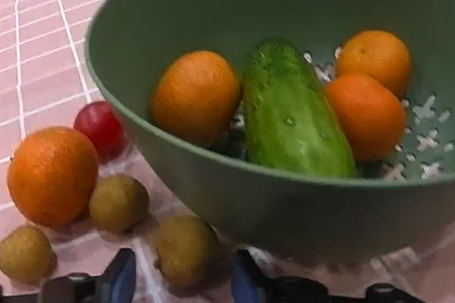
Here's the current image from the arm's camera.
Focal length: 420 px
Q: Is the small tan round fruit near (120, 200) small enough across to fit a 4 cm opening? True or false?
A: true
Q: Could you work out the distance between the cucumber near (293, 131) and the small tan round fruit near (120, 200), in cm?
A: approx 8.5 cm
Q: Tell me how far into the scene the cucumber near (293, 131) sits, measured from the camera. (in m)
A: Maybe 0.128 m.
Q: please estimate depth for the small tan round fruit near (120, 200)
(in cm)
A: Roughly 18.0 cm.
